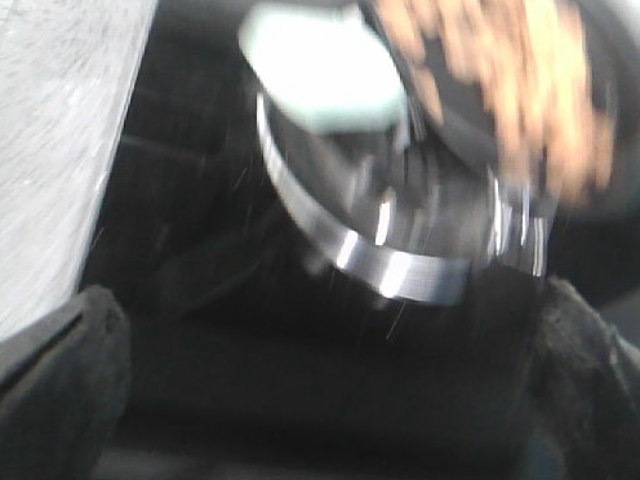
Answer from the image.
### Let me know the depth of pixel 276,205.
Somewhere near 30.7 cm.

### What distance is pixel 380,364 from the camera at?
Around 29.8 cm.

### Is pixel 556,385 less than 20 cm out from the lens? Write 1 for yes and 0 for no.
1

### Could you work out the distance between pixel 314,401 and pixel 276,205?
Around 9.3 cm, point to point.

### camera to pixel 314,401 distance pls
Roughly 27.9 cm.

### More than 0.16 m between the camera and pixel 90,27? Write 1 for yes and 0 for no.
1

